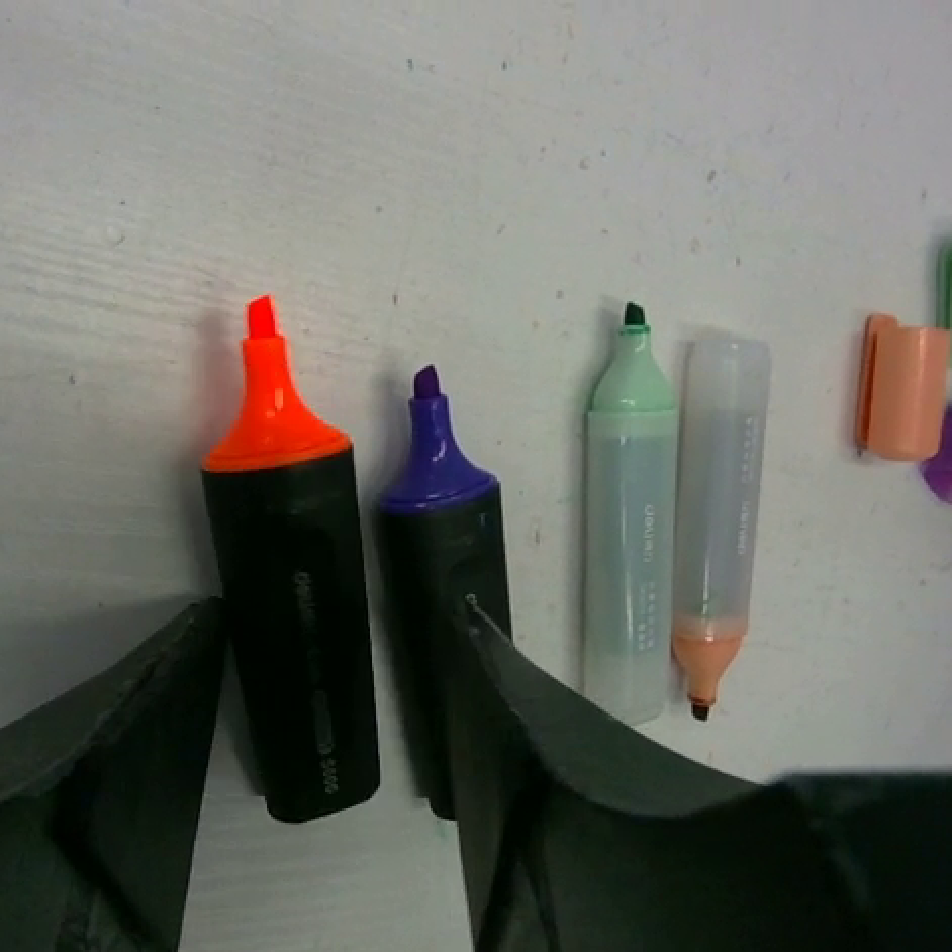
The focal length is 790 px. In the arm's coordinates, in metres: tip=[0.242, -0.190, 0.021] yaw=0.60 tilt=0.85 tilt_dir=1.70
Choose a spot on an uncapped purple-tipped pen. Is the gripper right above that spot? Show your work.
Uncapped purple-tipped pen: pixel (433, 548)
Spot straight below the gripper: (341, 621)
Offset right in the image ~ 0.021 m
Offset up in the image ~ 0.013 m
Image right, in the arm's axes = (cos(yaw), sin(yaw)) = (cos(0.60), sin(0.60)) = (0.825, 0.565)
Image up, in the arm's axes = (-sin(yaw), cos(yaw)) = (-0.565, 0.825)
Move = offset right * image right + offset up * image up = 0.021 * (0.825, 0.565) + 0.013 * (-0.565, 0.825) = (0.010, 0.023) m
Target = tip + move = (0.242, -0.190) + (0.010, 0.023) = (0.252, -0.167) m
Length of the move = sqrt(0.010**2 + 0.023**2) = 0.025 m
Lined up (within 0.02 m)? 0.025 >= 0.02, so no
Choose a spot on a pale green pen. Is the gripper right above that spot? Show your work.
Pale green pen: pixel (629, 526)
Spot straight below the gripper: (341, 621)
Offset right in the image ~ 0.078 m
Offset up in the image ~ 0.012 m
Image right, in the arm's axes = (cos(yaw), sin(yaw)) = (cos(0.60), sin(0.60)) = (0.825, 0.565)
Image up, in the arm's axes = (-sin(yaw), cos(yaw)) = (-0.565, 0.825)
Move = offset right * image right + offset up * image up = 0.078 * (0.825, 0.565) + 0.012 * (-0.565, 0.825) = (0.058, 0.054) m
Target = tip + move = (0.242, -0.190) + (0.058, 0.054) = (0.300, -0.136) m
Length of the move = sqrt(0.058**2 + 0.054**2) = 0.079 m
Lined up (within 0.02 m)? 0.079 >= 0.02, so no
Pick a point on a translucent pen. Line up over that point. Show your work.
Translucent pen: pixel (720, 526)
Spot straight below the gripper: (341, 621)
Offset right in the image ~ 0.110 m
Offset up in the image ~ 0.010 m
Image right, in the arm's axes = (cos(yaw), sin(yaw)) = (cos(0.60), sin(0.60)) = (0.825, 0.565)
Image up, in the arm's axes = (-sin(yaw), cos(yaw)) = (-0.565, 0.825)
Move = offset right * image right + offset up * image up = 0.110 * (0.825, 0.565) + 0.010 * (-0.565, 0.825) = (0.085, 0.070) m
Target = tip + move = (0.242, -0.190) + (0.085, 0.070) = (0.327, -0.120) m
Length of the move = sqrt(0.085**2 + 0.070**2) = 0.110 m
Already lined up (within 0.02 m)? 0.110 >= 0.02, so no
